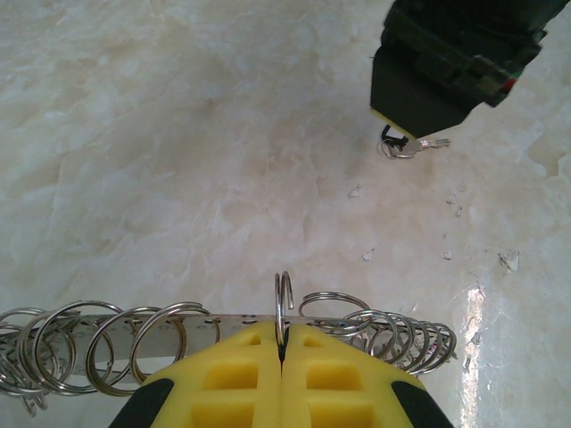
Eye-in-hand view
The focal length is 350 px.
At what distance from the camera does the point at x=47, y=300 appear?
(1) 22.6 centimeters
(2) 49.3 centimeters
1

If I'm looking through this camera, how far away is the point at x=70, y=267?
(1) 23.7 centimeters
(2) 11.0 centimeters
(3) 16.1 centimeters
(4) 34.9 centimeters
1

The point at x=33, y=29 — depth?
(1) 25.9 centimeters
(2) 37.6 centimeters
2

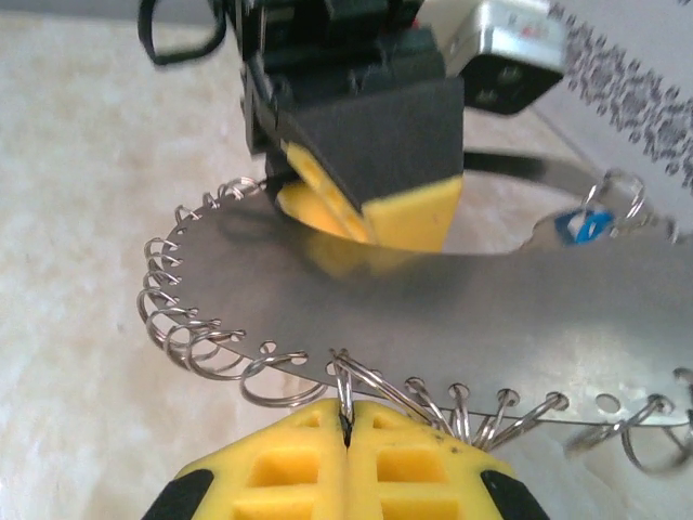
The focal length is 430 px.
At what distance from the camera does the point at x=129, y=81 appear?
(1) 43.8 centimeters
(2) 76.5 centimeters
1

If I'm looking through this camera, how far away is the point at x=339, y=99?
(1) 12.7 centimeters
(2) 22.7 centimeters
1

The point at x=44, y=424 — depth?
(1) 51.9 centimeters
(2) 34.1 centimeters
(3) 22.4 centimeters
3

